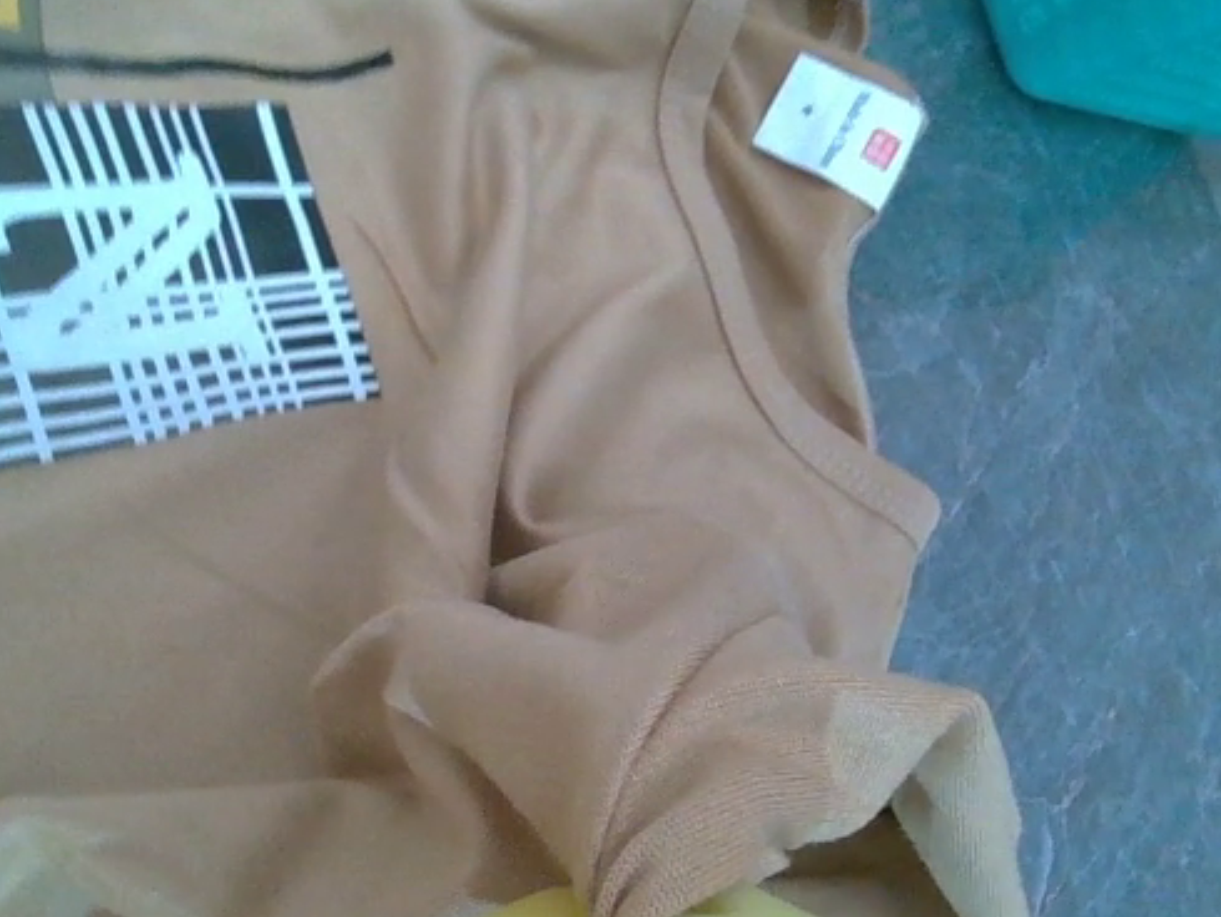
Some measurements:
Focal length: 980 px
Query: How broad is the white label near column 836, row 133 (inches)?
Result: 1.4 inches
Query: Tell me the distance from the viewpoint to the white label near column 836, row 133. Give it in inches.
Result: 9.3 inches
